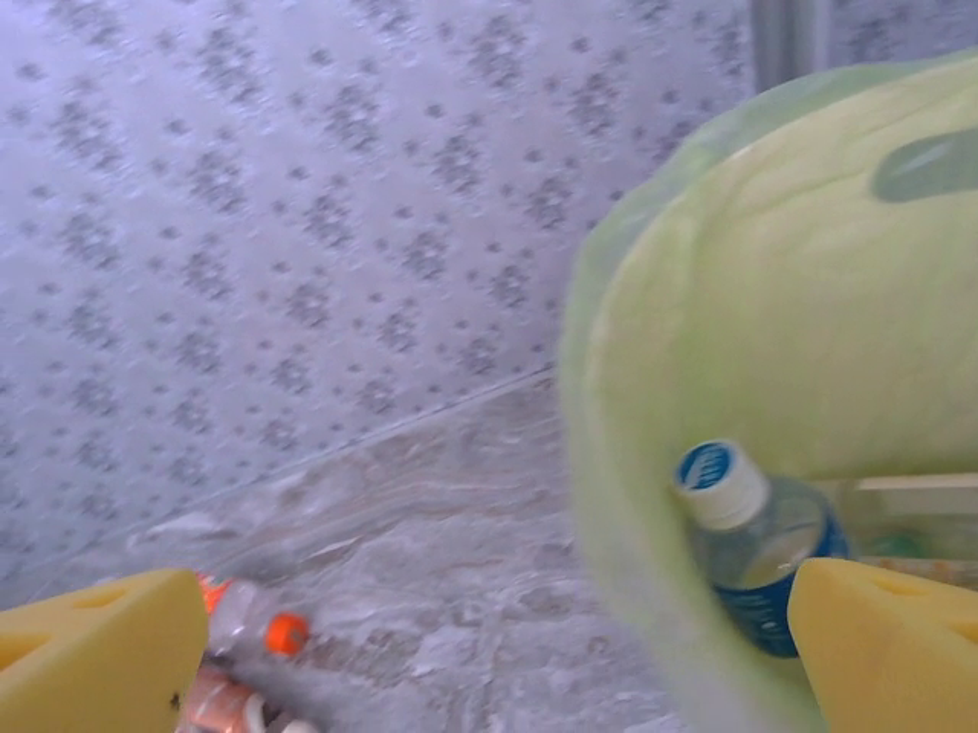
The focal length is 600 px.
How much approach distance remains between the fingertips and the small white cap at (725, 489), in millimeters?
About 117 millimeters, forward only.

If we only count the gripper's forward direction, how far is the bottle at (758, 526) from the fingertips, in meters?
It's 0.113 meters.

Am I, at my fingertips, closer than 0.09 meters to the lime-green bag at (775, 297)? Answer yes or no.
no

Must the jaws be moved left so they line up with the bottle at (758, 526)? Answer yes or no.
no

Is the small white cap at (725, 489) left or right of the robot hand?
Pretty sure it's right.

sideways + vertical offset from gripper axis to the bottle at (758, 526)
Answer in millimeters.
To line the gripper up with the bottle at (758, 526) in its own frame, it should move 104 millimeters to the right and 83 millimeters down.

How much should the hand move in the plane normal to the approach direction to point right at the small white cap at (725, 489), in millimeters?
Move 89 millimeters to the right and 68 millimeters down.

